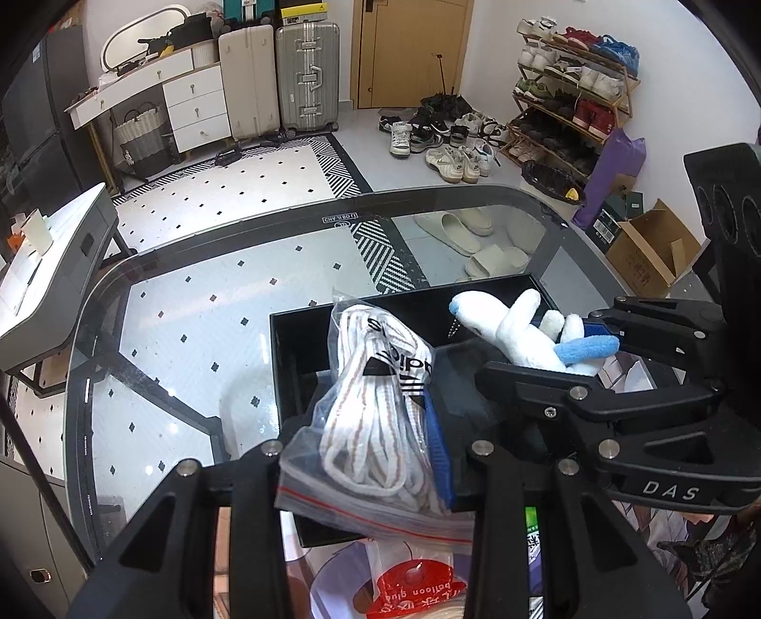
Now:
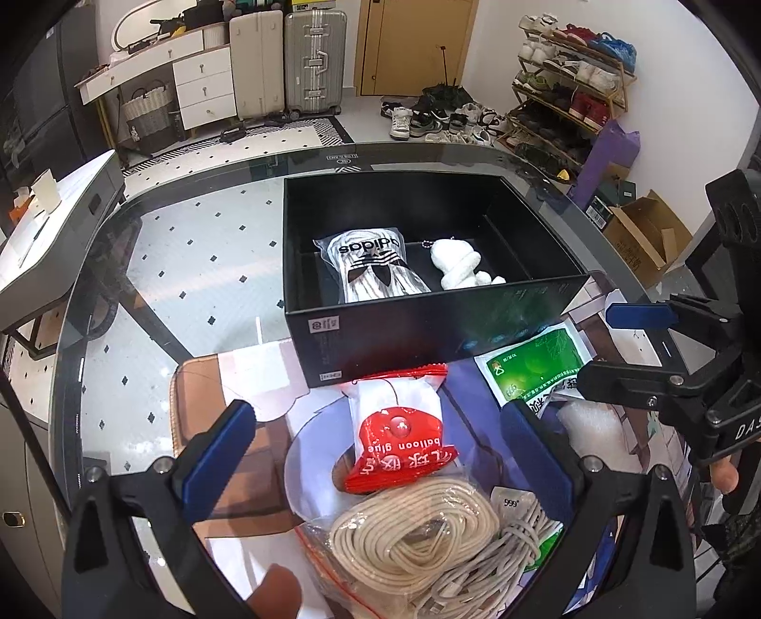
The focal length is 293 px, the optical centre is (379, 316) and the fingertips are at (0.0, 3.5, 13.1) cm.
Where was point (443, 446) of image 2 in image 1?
[452, 586]
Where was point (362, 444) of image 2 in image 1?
[379, 591]
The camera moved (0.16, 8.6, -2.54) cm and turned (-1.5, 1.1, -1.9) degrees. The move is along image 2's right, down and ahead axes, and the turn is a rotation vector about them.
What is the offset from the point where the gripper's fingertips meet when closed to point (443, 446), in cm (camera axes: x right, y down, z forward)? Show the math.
Same point in image 1: (452, 586)
Lens distortion: too large to triangulate
Depth ≈ 14.1 cm
Right of the camera ≈ 3.4 cm
Down from the camera ≈ 6.9 cm
Offset = (right, down, depth) - fingertips = (3.4, 6.9, 14.1) - (0.0, 3.5, 13.1) = (3.4, 3.4, 1.0) cm
Would closing now pinch that exact spot? no
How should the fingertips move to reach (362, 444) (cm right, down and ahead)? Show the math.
Same point in image 1: (379, 591)
Lens distortion: too large to triangulate
Depth ≈ 13.7 cm
Right of the camera ≈ -0.9 cm
Down from the camera ≈ 6.5 cm
Offset = (right, down, depth) - fingertips = (-0.9, 6.5, 13.7) - (0.0, 3.5, 13.1) = (-0.9, 3.0, 0.6) cm
Would closing now pinch that exact spot? no
